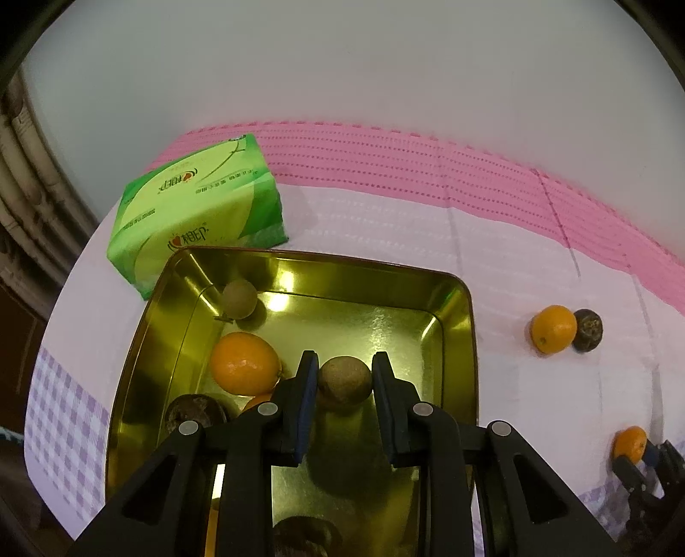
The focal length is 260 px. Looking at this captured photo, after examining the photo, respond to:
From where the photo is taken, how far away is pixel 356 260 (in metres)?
0.136

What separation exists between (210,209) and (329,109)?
25.1 cm

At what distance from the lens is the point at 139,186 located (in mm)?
155

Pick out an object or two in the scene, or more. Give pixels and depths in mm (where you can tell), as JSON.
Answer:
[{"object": "gold tin", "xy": [464, 325], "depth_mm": 126}, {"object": "green tissue pack", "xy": [197, 210], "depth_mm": 143}, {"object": "small brown round fruit", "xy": [345, 383], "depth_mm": 107}, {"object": "dark fruit", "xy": [588, 330]}]

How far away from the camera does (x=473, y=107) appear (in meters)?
0.244

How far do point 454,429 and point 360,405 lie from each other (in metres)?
0.086

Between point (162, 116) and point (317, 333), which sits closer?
point (317, 333)

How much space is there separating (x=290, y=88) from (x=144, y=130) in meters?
0.328

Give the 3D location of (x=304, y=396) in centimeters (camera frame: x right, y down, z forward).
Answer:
(-1.3, 3.6, 8.5)

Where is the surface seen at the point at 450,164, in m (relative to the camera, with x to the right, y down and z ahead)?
(0.125, -0.148, 0.266)

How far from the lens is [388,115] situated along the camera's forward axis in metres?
0.286

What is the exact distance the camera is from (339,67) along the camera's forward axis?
24.0cm

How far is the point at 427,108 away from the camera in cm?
26.5

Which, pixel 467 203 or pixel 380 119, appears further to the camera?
pixel 380 119

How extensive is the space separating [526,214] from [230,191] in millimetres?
285

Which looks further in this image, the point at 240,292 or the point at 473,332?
the point at 240,292

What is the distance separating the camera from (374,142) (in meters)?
0.282

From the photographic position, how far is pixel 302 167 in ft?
0.841
